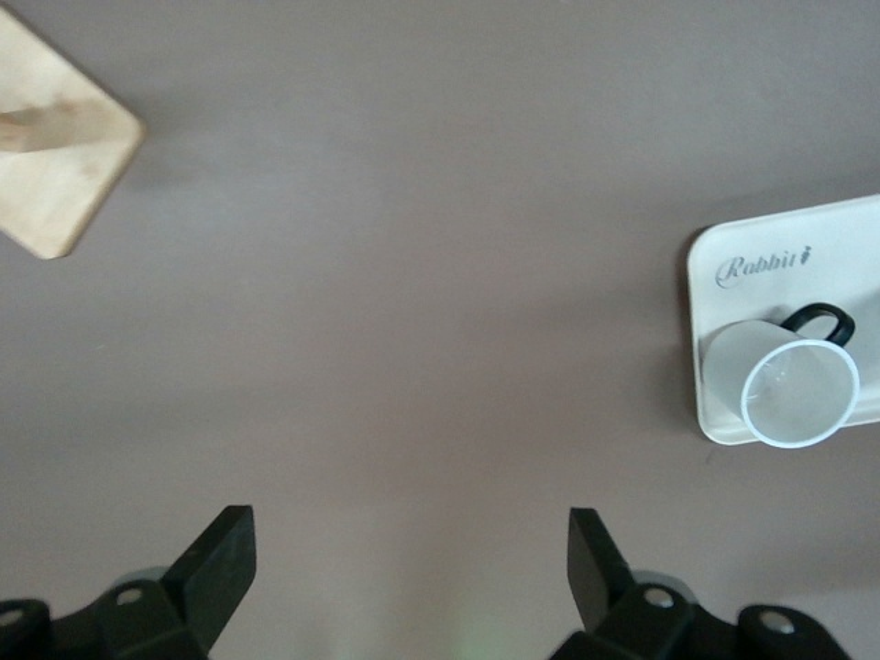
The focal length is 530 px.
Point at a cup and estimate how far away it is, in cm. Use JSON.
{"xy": [789, 384], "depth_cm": 50.7}
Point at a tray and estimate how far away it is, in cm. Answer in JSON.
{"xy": [765, 267], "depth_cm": 49.2}
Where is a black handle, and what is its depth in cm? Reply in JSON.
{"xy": [805, 315], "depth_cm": 47.8}
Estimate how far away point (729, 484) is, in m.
0.554
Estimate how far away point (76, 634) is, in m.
0.102
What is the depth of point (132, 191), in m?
0.486
